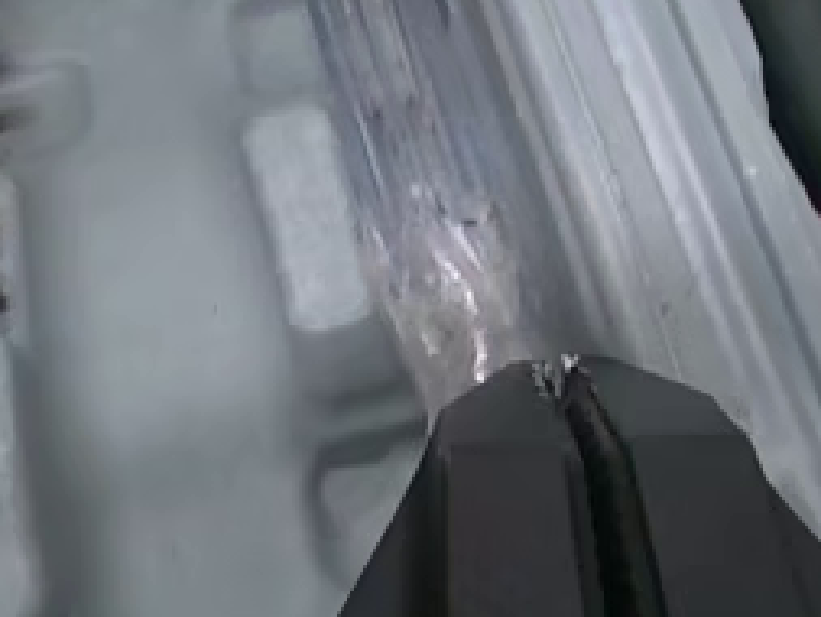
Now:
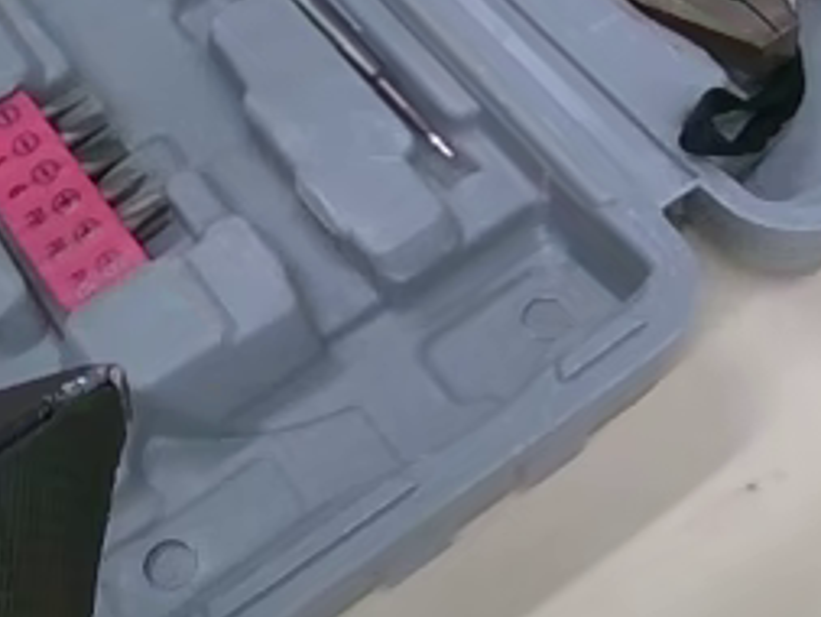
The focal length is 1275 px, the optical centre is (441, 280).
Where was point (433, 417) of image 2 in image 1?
out of view
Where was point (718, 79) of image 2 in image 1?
out of view
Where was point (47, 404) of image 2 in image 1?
on the gripper
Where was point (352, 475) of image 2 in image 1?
out of view
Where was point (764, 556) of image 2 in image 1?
out of view
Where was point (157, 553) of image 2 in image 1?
out of view
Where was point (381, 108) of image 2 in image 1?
out of view
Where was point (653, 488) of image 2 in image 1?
out of view
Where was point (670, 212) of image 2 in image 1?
out of view
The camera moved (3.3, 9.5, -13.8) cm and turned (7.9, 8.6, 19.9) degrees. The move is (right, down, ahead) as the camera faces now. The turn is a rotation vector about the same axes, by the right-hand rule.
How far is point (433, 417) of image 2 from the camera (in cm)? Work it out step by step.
Match in image 1: out of view, so can't triangulate
Estimated depth ≈ 20.2 cm
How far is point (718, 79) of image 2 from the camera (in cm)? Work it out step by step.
Match in image 1: out of view, so can't triangulate
Estimated depth ≈ 22.0 cm
